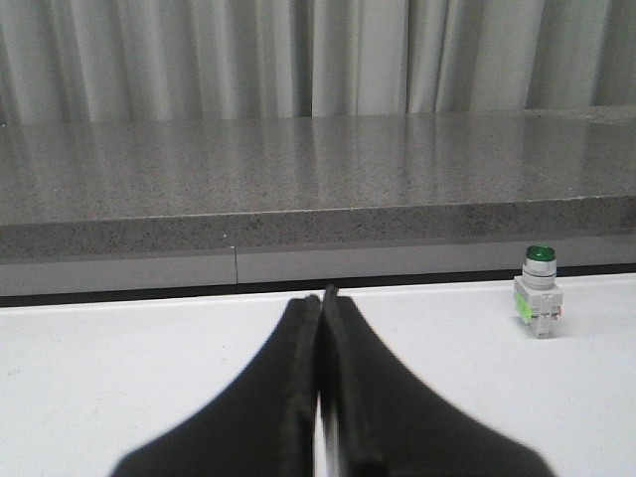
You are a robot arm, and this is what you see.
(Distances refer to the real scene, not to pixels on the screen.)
The direct distance between pixel 168,278 and pixel 281,110 works out to 668 millimetres.
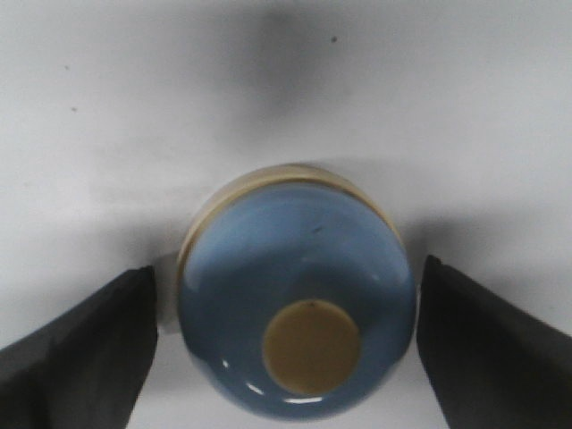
The direct distance between pixel 343,132 and pixel 489,248 works out to 57 millimetres.
